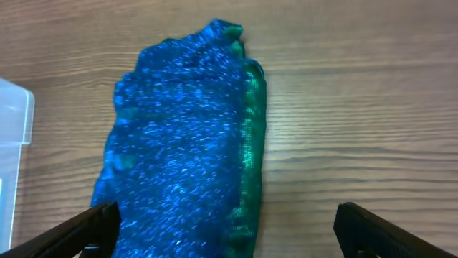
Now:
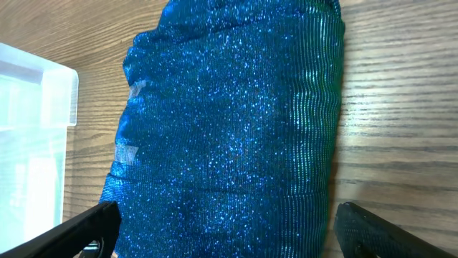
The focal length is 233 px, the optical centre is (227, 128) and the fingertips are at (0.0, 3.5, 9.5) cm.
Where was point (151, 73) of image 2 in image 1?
[142, 103]
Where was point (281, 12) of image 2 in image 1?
[234, 75]
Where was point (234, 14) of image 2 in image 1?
[205, 71]
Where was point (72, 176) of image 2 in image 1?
[22, 195]
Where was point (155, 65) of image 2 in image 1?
[146, 97]
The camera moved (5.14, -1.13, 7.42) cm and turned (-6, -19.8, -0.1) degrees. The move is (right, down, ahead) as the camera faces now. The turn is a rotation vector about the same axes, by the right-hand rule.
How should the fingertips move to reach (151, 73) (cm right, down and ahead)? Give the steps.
In image 1: (142, 103)
Lens distortion: small
Corrected for the turn = (142, 103) rotated by (6, 19.8, 0.1) degrees = (225, 80)
Shift in x = 225 - 151 = 74 px
Pixels from centre = 225 - 227 = -2 px
Depth = (focal length × move right - pixels from centre × move ahead) / shift = (233 × 5.14 - (-2) × 7.42) / 74 = (1197.62 - (-14.84)) / 74 = 1212.46 / 74 = 16.4 cm
Right of the camera = (x - centre x) × depth / focal length = (151 - 227) × 16.4 / 233 = -5.3 cm
Down from the camera = (y - centre y) × depth / focal length = (73 - 128) × 16.4 / 233 = -3.9 cm
Offset = (right, down, depth) - fingertips = (-5.3, -3.9, 16.4) - (0.0, 3.5, 9.5) = (-5.3, -7.4, 6.9) cm
If I closed now, would that point be between the fingertips? no
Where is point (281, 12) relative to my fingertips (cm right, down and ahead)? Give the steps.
In image 1: (234, 75)
Lens distortion: small
Corrected for the turn = (234, 75) rotated by (6, 19.8, 0.1) degrees = (321, 43)
Shift in x = 321 - 281 = 40 px
Pixels from centre = 321 - 227 = 94 px
Depth = (focal length × move right - pixels from centre × move ahead) / shift = (233 × 5.14 - 94 × 7.42) / 40 = (1197.62 - 697.48) / 40 = 500.14 / 40 = 12.5 cm
Right of the camera = (x - centre x) × depth / focal length = (281 - 227) × 12.5 / 233 = 2.9 cm
Down from the camera = (y - centre y) × depth / focal length = (12 - 128) × 12.5 / 233 = -6.2 cm
Offset = (right, down, depth) - fingertips = (2.9, -6.2, 12.5) - (0.0, 3.5, 9.5) = (2.9, -9.7, 3.0) cm
If I closed now, would that point be between the fingertips? no
